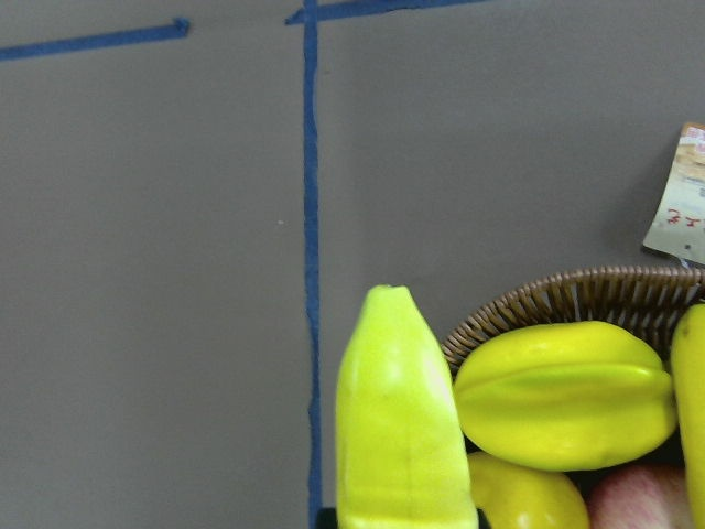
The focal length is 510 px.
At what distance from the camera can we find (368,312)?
0.473ft

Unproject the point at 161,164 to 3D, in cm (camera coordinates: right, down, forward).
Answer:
(-13.6, -7.0, 36.1)

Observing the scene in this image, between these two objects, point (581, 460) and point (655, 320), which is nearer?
point (581, 460)

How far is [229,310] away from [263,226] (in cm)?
6.3

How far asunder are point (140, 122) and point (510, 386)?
303mm

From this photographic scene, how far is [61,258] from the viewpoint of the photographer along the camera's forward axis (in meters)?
0.385

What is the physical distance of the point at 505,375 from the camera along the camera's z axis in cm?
24.7

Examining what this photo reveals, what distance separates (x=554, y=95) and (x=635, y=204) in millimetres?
77

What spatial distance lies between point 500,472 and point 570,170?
0.171 metres

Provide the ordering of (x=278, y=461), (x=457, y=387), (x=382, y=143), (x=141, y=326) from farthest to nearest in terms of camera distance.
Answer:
(x=141, y=326) > (x=278, y=461) > (x=382, y=143) > (x=457, y=387)

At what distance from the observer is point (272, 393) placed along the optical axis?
34.5 centimetres

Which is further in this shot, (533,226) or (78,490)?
(78,490)

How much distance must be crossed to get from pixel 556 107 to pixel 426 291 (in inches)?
5.19

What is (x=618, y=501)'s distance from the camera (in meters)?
0.241

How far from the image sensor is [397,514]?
127mm

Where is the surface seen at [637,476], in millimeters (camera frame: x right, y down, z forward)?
(138, 104, 246)

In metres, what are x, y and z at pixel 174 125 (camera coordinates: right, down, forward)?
(-0.126, -0.097, 0.358)

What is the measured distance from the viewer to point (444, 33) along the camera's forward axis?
310 mm

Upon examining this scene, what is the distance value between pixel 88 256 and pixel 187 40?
0.566 feet

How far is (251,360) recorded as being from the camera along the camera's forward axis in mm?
348

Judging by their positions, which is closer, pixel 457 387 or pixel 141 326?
pixel 457 387

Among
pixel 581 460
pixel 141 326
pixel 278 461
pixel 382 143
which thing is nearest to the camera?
pixel 581 460

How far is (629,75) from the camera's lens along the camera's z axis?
0.286 metres
